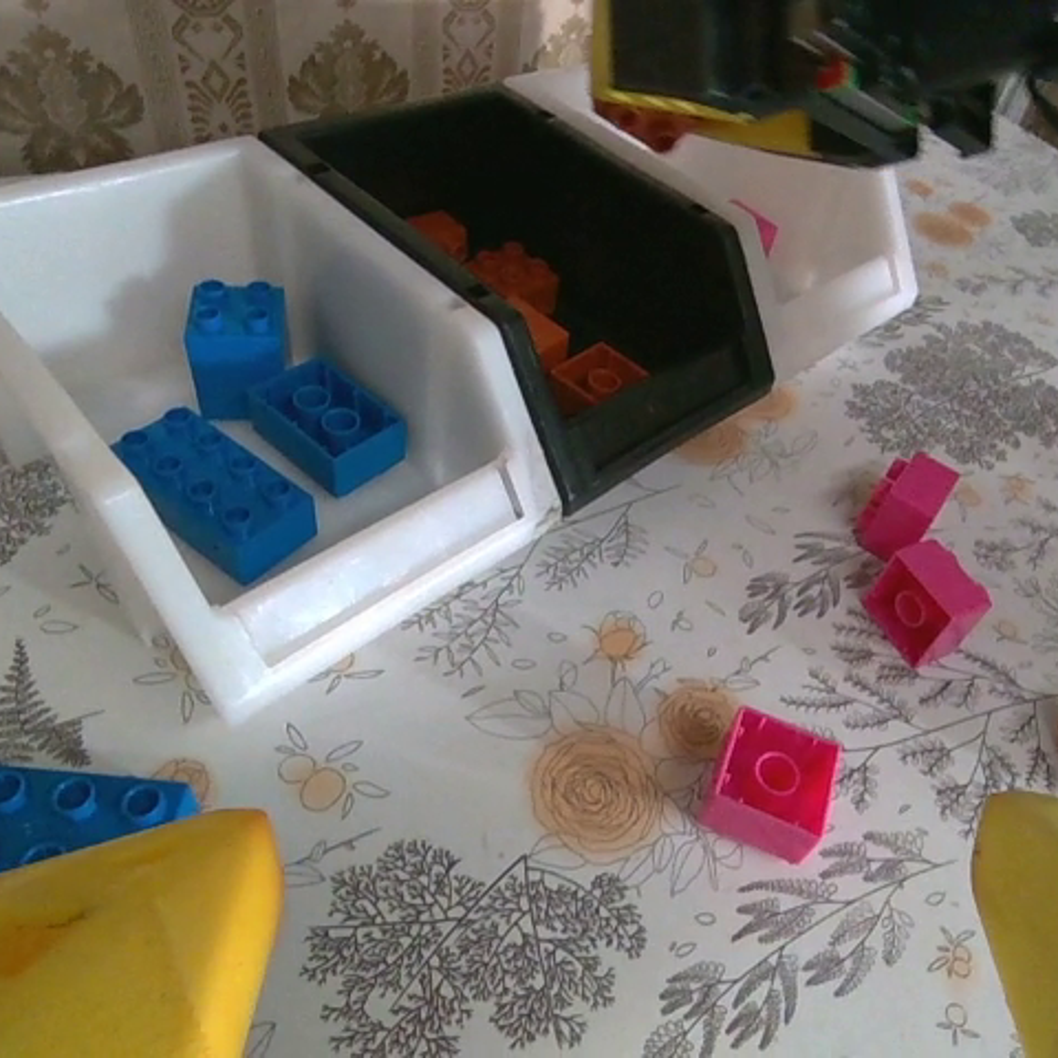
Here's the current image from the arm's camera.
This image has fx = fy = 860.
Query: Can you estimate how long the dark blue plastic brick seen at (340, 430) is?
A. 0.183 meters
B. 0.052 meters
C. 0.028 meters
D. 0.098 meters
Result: B
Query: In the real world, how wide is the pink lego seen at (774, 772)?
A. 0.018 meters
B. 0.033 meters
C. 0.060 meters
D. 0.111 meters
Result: B
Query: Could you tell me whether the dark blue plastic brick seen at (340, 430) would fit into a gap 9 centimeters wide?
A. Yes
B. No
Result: A
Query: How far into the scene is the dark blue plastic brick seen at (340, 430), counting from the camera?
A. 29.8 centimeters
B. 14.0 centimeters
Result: A
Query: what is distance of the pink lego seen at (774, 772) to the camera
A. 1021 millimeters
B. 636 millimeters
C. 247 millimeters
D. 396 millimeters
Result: C
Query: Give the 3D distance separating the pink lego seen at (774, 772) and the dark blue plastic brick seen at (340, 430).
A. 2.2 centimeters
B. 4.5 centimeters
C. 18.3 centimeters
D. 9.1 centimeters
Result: C
